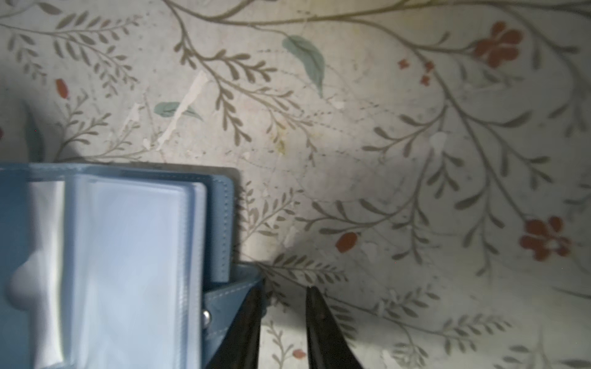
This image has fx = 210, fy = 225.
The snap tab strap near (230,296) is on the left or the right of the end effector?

left

